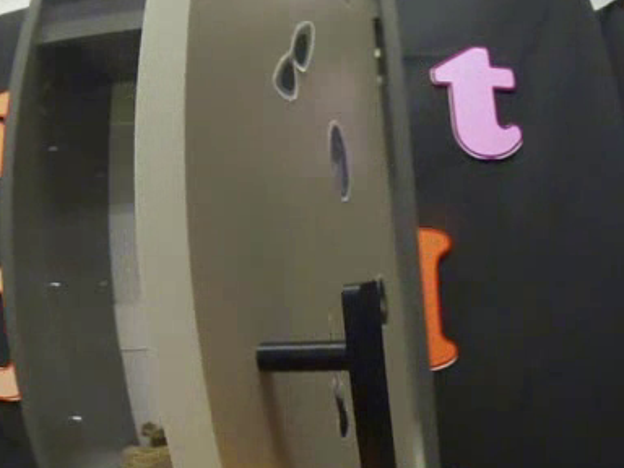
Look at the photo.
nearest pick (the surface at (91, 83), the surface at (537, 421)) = the surface at (91, 83)
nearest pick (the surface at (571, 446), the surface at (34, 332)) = the surface at (34, 332)
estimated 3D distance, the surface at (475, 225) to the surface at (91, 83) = 70.7cm
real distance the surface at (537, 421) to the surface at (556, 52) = 88.3cm
